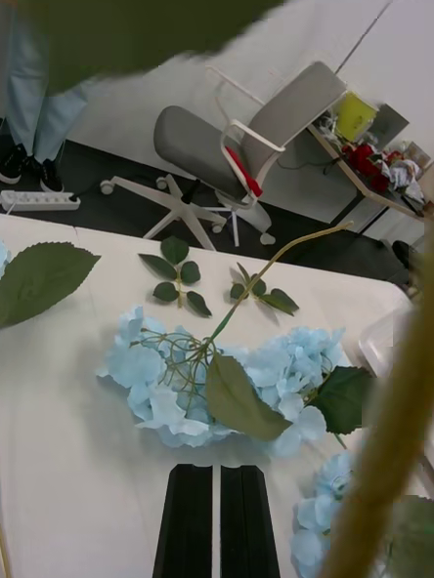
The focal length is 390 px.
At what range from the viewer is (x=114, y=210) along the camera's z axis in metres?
1.822

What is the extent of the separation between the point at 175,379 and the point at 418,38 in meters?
2.600

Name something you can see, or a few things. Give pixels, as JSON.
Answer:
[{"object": "office chair", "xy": [251, 143]}]

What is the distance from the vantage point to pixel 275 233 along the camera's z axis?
2.643m

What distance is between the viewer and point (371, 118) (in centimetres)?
224.3

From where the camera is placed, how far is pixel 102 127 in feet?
6.474

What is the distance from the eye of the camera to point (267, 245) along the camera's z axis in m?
2.484

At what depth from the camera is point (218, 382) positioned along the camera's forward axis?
0.380 m

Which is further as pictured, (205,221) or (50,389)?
(205,221)

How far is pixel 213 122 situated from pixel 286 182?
2.641ft

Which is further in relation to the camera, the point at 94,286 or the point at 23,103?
the point at 23,103

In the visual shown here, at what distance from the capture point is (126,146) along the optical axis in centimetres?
210.0

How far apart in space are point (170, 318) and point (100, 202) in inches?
58.02

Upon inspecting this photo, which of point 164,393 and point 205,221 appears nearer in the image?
point 164,393

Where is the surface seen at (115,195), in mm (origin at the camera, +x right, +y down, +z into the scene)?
(-501, -464, 1898)

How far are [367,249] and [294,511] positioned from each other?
3.436 m

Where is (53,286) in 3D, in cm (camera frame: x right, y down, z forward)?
(-15.9, -0.2, 37.2)

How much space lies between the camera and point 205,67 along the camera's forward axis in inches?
74.44
